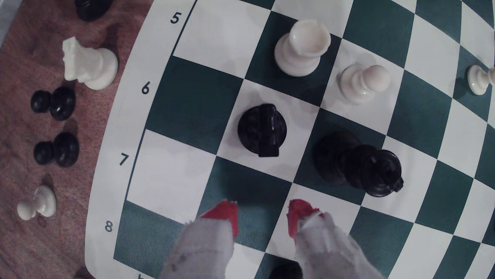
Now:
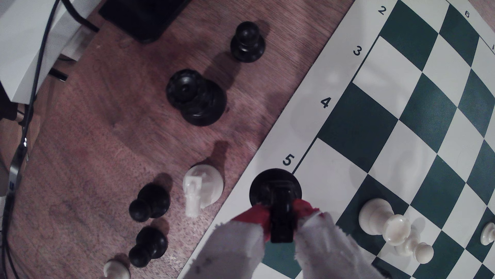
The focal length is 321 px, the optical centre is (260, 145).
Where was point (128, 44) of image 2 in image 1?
out of view
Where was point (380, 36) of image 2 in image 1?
out of view
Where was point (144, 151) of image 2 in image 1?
[54, 62]
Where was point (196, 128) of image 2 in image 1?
[91, 23]
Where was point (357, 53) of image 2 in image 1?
out of view
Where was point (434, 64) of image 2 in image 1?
out of view
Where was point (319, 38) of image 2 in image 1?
out of view
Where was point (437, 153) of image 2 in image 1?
out of view
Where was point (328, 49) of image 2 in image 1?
out of view
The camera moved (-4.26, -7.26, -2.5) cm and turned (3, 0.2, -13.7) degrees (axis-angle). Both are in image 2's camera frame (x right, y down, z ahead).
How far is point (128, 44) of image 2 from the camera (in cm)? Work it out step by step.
Match in image 1: out of view, so can't triangulate
Depth ≈ 16.8 cm
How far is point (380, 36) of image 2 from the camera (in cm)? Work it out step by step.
Match in image 1: out of view, so can't triangulate
Depth ≈ 17.4 cm
